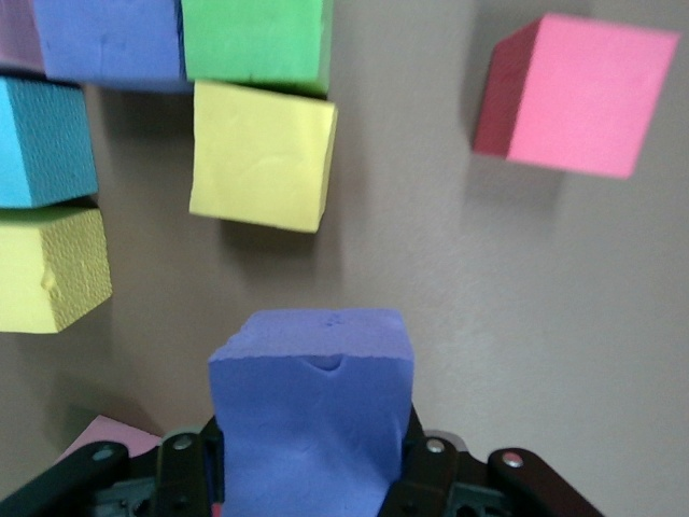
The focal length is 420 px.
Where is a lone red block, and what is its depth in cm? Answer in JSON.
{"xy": [581, 94], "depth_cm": 18.1}
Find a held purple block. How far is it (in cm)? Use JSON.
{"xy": [311, 416], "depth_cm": 11.7}
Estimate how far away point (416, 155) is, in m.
0.247
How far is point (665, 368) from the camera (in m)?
0.286
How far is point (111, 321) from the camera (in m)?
0.282
